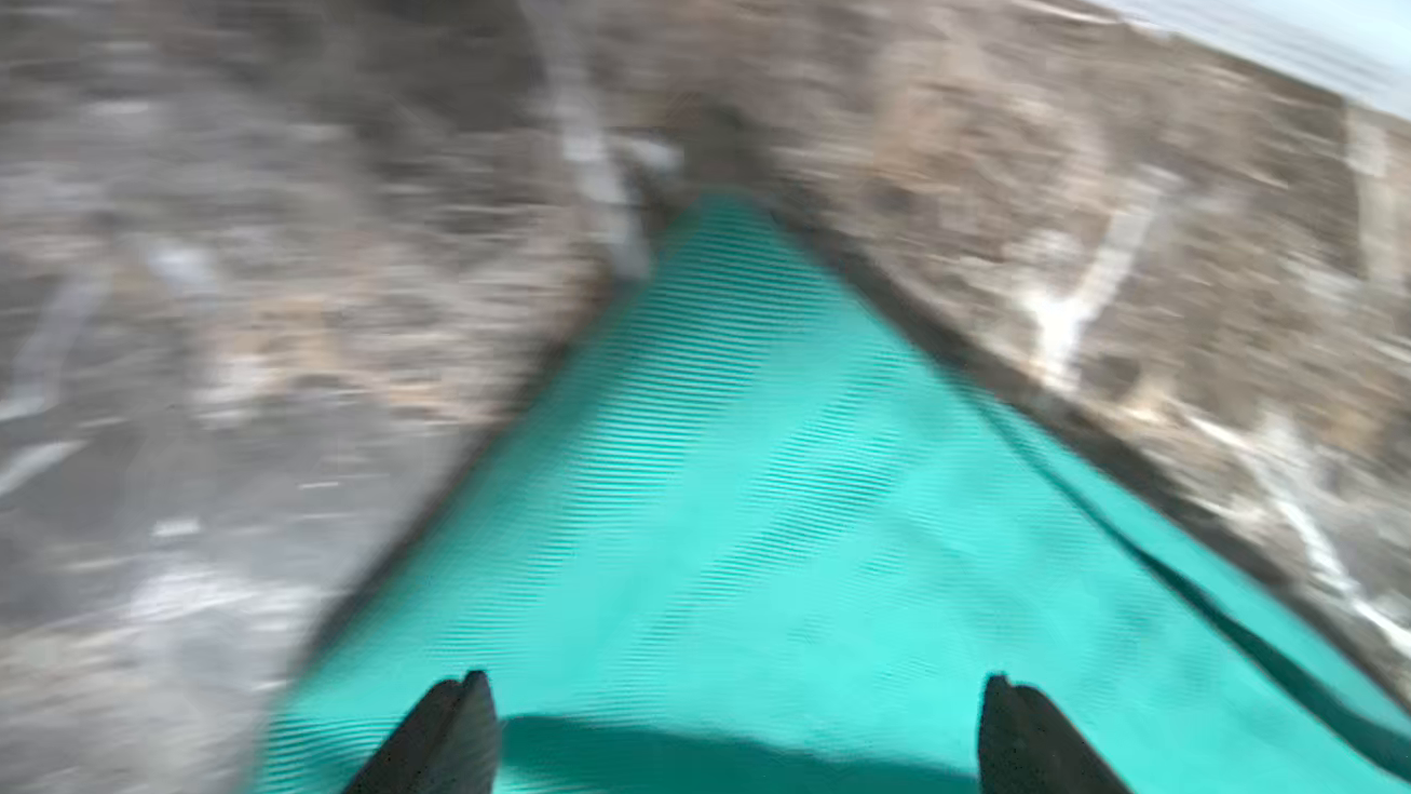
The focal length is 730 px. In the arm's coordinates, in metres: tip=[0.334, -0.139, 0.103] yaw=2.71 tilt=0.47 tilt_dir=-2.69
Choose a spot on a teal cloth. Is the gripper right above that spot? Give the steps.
Teal cloth: at (744, 561)
Spot straight below the gripper: (656, 509)
Error right in the picture ~ 0.020 m
Error up in the picture ~ -0.015 m
Picture right, in the arm's axes = (cos(yaw), sin(yaw)) = (cos(2.71), sin(2.71)) = (-0.908, 0.418)
Picture up, in the arm's axes = (-sin(yaw), cos(yaw)) = (-0.418, -0.908)
Move = error right * picture right + error up * picture up = 0.020 * (-0.908, 0.418) + (-0.015) * (-0.418, -0.908) = (-0.012, 0.022) m
New position = tip + move = (0.334, -0.139) + (-0.012, 0.022) = (0.322, -0.117) m
Distance to move = sqrt((-0.012)**2 + 0.022**2) = 0.025 m
Lined up (within 0.02 m)? 0.025 >= 0.02, so no
